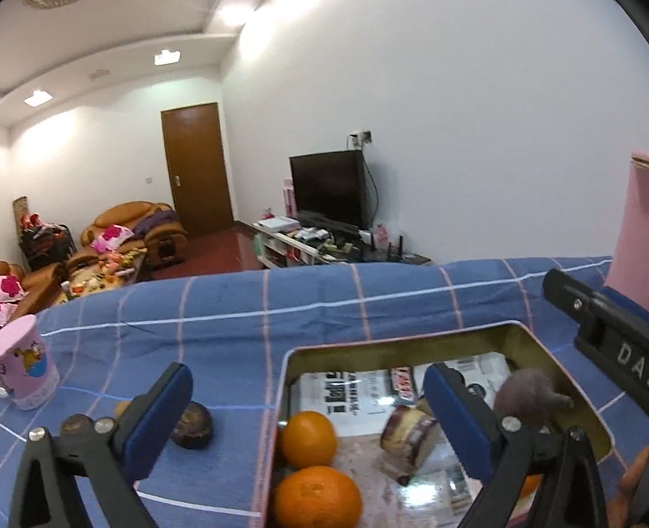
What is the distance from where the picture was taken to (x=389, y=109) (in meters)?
1.302

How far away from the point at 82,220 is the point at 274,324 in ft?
14.341

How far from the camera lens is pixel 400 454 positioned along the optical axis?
13.3cm

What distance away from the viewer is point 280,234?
1965 millimetres

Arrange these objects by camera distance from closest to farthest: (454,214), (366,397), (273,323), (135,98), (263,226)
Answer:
(366,397)
(273,323)
(454,214)
(263,226)
(135,98)

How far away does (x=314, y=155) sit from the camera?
1.723 m

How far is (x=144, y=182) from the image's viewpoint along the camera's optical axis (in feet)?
10.978

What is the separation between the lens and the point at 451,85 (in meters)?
0.955

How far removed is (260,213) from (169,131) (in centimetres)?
204.6

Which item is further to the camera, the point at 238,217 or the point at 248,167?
the point at 238,217

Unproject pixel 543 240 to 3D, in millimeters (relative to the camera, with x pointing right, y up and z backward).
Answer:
(830, 109, -817)

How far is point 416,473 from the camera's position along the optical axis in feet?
0.436

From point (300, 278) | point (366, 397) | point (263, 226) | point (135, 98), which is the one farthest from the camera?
point (135, 98)

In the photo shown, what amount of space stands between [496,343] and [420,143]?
1.243 m

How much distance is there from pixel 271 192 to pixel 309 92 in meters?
1.278

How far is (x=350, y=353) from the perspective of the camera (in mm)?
203

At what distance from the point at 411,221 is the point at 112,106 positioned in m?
4.329

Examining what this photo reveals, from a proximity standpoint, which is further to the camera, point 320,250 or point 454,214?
point 320,250

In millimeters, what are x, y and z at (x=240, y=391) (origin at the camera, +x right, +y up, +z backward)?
(-71, -108, -213)

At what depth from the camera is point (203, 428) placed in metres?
0.160

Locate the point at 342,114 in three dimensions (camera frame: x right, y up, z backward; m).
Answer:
(0.128, 0.965, -1.620)

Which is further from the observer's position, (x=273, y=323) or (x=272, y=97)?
(x=272, y=97)

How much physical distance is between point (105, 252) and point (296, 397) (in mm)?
3328
